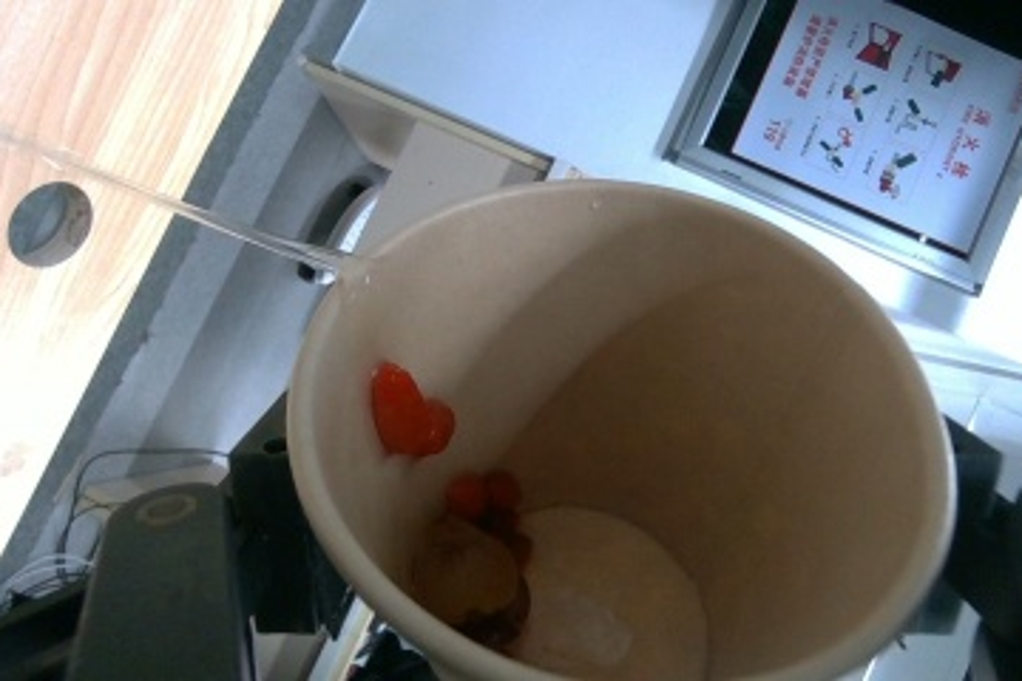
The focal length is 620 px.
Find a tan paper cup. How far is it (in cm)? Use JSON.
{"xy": [665, 367], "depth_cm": 12.3}
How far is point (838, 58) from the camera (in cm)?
144.6
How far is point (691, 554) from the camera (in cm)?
13.9
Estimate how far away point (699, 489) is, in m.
0.130
